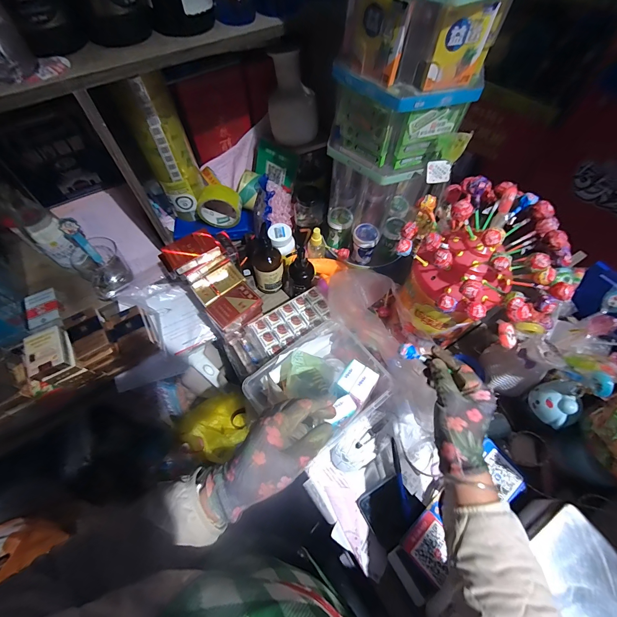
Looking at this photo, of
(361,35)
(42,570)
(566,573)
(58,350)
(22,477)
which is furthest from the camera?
(22,477)

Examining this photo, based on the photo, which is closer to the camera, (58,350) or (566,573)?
(566,573)

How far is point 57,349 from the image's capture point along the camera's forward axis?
0.507 metres

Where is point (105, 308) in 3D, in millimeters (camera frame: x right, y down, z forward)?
(-436, 0, 659)

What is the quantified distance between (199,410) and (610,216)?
200.1 centimetres

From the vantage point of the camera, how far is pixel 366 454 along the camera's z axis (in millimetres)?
500

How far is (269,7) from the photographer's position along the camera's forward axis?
0.443 metres

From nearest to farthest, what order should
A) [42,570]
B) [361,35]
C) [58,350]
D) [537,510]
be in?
[42,570], [361,35], [537,510], [58,350]

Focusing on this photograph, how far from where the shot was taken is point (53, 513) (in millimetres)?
774

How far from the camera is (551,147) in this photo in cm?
147.8

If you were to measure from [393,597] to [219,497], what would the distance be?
0.347 m

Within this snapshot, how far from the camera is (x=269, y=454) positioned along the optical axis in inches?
12.72

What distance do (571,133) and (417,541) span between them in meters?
1.807

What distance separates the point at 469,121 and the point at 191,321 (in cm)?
196.0

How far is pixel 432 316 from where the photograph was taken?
0.524 m

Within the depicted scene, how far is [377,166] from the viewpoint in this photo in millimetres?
471

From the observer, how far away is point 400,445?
530 millimetres

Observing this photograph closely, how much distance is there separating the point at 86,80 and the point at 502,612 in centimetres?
71.7

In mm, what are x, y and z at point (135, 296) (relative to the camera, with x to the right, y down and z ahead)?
(-357, -25, 632)

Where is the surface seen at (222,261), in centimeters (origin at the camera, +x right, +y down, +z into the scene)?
(-16.6, -9.1, 58.8)

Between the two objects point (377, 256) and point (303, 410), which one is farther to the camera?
point (377, 256)

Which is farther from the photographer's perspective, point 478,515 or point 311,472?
point 311,472

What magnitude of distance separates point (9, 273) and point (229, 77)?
2.087 feet
